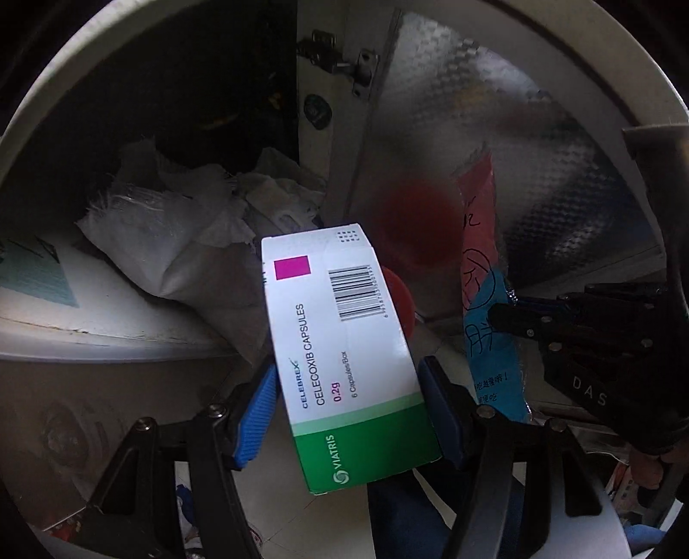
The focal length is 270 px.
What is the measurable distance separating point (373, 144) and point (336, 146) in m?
0.063

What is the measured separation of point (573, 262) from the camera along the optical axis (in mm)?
217

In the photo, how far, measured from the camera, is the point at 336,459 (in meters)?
0.086

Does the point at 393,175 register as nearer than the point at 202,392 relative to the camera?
Yes

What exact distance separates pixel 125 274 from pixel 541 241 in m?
0.532

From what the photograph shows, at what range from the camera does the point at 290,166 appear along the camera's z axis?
0.416m

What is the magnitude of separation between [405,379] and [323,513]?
86.7 cm

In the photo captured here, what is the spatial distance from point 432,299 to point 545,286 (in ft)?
0.987

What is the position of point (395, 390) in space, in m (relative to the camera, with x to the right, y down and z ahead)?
(0.019, 0.041, 0.099)

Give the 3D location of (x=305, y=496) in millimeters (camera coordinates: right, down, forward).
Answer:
(-137, 651, 626)

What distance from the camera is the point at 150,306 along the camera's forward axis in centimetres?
31.1

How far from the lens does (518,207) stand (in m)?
0.223

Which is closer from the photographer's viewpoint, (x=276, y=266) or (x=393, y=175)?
(x=276, y=266)

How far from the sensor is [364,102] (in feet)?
0.739

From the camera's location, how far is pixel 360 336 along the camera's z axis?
0.356 feet

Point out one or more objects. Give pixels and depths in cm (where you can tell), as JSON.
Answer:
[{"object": "white appliance", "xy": [86, 310]}, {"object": "wrapper", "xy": [482, 293], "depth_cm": 14.9}]

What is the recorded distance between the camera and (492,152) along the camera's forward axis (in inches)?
7.58
